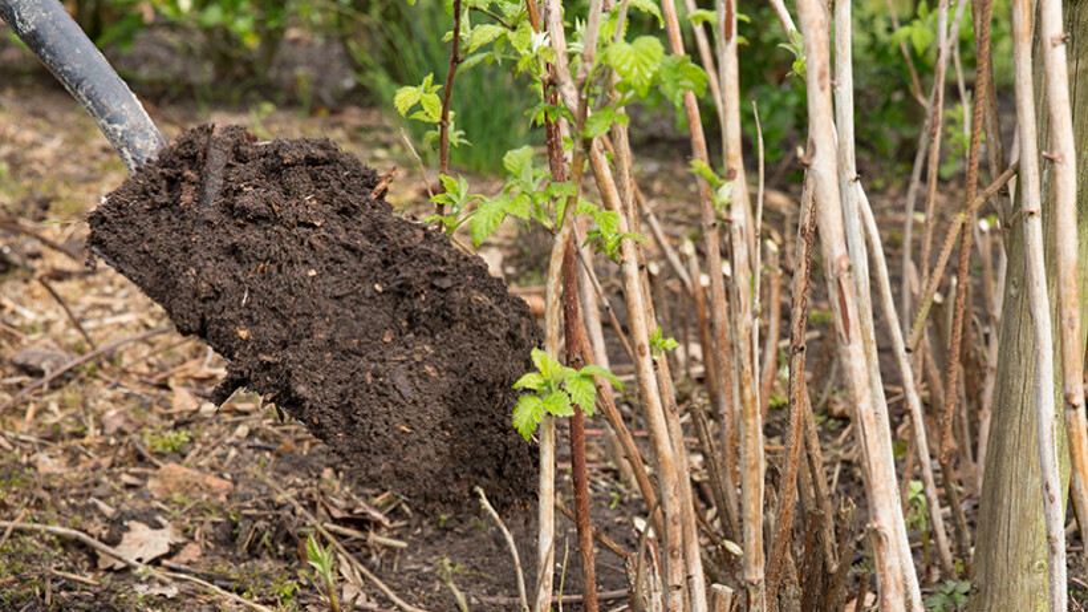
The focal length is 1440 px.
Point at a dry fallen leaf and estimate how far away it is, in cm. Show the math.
Location: (187, 483)
Edges: (147, 481), (232, 487)
Span in the image = sqrt((232 - 147)**2 + (487 - 481)**2) = 85 px
Actual span ~ 7.3 cm
Depth = focal length * actual span / span in the image = 1440 * 7.3 / 85 = 123.7 cm
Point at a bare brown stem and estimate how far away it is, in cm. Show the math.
Location: (795, 392)
Edges: (775, 599), (807, 181)
Span in the image = sqrt((807 - 775)**2 + (599 - 181)**2) = 419 px
Actual span ~ 24.5 cm
Depth = focal length * actual span / span in the image = 1440 * 24.5 / 419 = 84.2 cm
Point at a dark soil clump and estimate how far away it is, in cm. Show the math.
Location: (331, 308)
Edges: (147, 165), (534, 463)
Span in the image = sqrt((534 - 147)**2 + (463 - 165)**2) = 488 px
Actual span ~ 29.9 cm
Depth = focal length * actual span / span in the image = 1440 * 29.9 / 488 = 88.2 cm
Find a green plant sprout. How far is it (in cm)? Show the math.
Location: (556, 392)
Edges: (514, 409), (608, 371)
Span in the image = sqrt((608 - 514)**2 + (409 - 371)**2) = 101 px
Actual span ~ 5.6 cm
Depth = focal length * actual span / span in the image = 1440 * 5.6 / 101 = 79.8 cm
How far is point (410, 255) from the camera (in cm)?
88.4
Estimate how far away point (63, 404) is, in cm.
135.1
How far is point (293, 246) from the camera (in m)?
0.889
